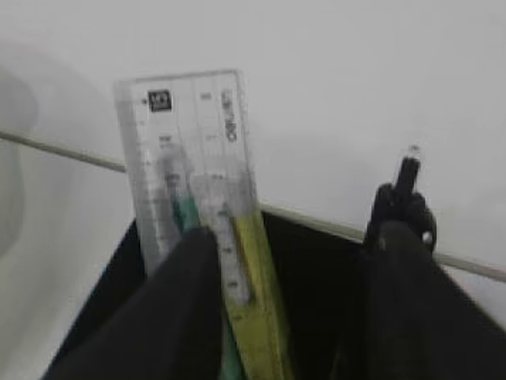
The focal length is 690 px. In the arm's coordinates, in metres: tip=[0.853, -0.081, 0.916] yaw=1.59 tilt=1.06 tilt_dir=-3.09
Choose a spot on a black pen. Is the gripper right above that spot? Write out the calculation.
Black pen: at (403, 194)
Spot straight below the gripper: (306, 377)
Gap right in the picture ~ 0.024 m
Gap up in the picture ~ 0.025 m
Picture right, in the arm's axes = (cos(yaw), sin(yaw)) = (cos(1.59), sin(1.59)) = (-0.019, 1.000)
Picture up, in the arm's axes = (-sin(yaw), cos(yaw)) = (-1.000, -0.019)
Move = gap right * picture right + gap up * picture up = 0.024 * (-0.019, 1.000) + 0.025 * (-1.000, -0.019) = (-0.025, 0.024) m
Goal = tip + move = (0.853, -0.081) + (-0.025, 0.024) = (0.828, -0.057) m
Length of the move = sqrt((-0.025)**2 + 0.024**2) = 0.035 m
Lined up (within 0.02 m)? 0.035 >= 0.02, so no
